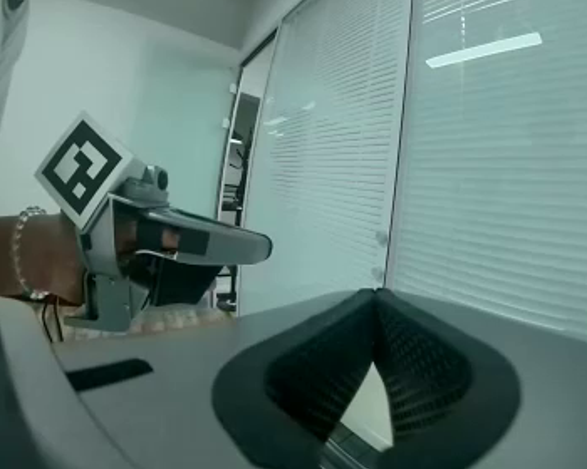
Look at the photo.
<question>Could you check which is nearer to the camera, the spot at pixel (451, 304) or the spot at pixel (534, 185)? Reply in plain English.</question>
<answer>It looks like the spot at pixel (534, 185) is nearer.</answer>
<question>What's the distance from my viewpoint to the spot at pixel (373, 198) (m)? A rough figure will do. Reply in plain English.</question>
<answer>The spot at pixel (373, 198) sits about 0.64 metres away.</answer>
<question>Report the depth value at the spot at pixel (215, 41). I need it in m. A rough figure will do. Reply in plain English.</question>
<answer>Estimated at 1.99 metres.</answer>
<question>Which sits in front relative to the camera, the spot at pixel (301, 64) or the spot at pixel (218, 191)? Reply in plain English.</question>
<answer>Closer: the spot at pixel (301, 64)</answer>
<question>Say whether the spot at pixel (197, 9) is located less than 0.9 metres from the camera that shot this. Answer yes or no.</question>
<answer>no</answer>
